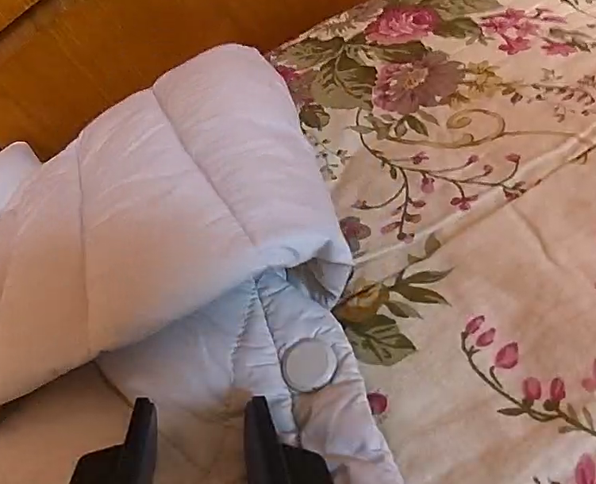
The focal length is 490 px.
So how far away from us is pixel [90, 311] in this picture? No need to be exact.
approx. 13 centimeters
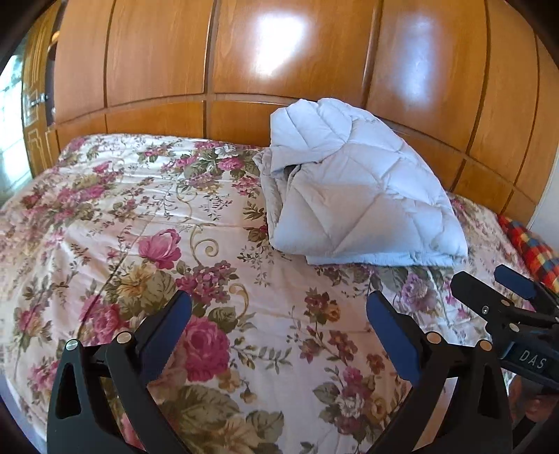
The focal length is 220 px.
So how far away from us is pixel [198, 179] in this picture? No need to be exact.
approx. 37 centimeters
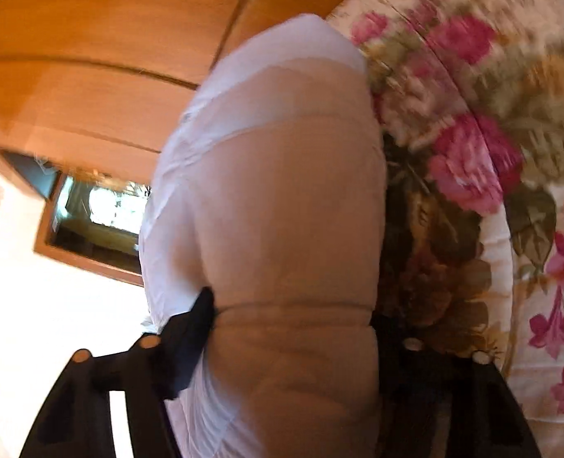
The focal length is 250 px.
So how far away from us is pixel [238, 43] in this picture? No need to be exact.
approx. 36 centimeters
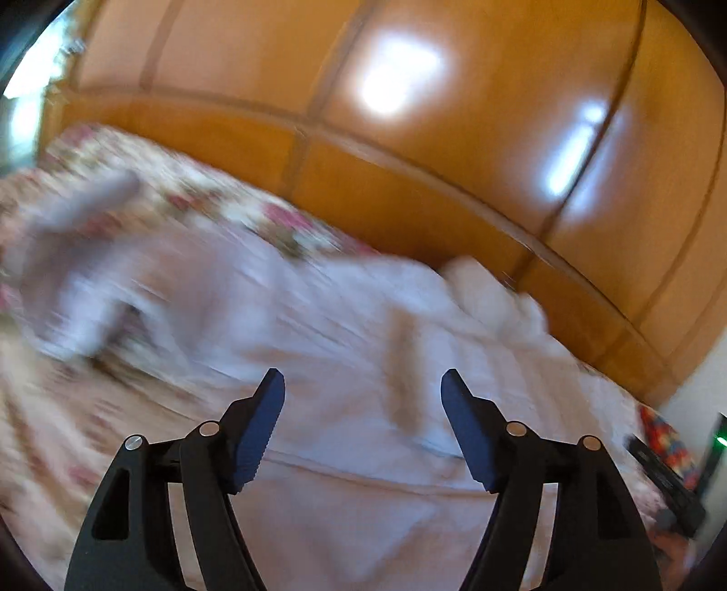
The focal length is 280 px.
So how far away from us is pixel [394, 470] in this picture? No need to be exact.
approx. 13 centimeters
